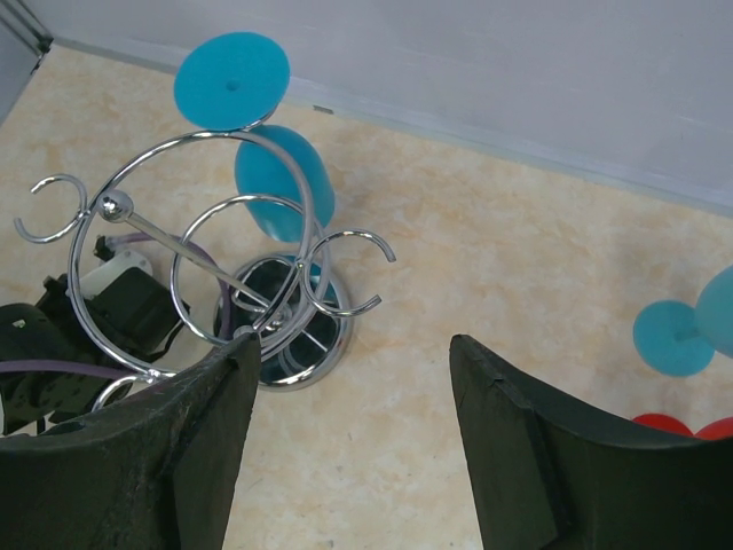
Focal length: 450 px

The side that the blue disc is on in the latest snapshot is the left.
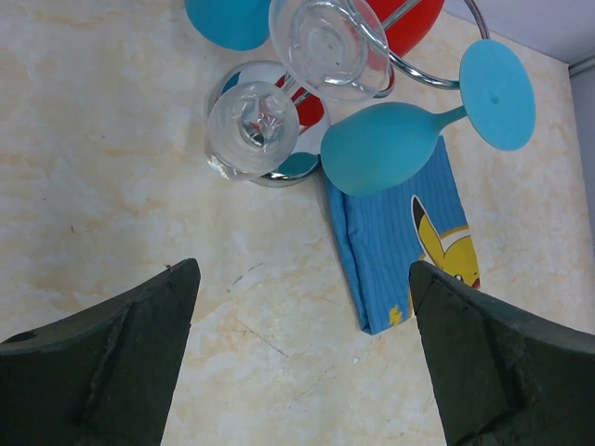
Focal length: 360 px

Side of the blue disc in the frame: right.
